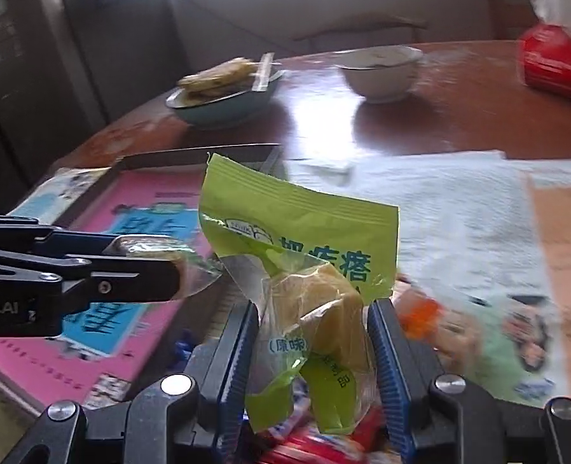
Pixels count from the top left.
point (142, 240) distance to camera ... 0.183 m.
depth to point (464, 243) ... 0.260 m.
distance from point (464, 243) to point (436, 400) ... 0.212 m.
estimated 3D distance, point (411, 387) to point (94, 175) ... 0.584 m.
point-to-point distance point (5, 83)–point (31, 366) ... 1.149 m.
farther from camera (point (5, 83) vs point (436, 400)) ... Point (5, 83).
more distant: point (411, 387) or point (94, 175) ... Point (94, 175).
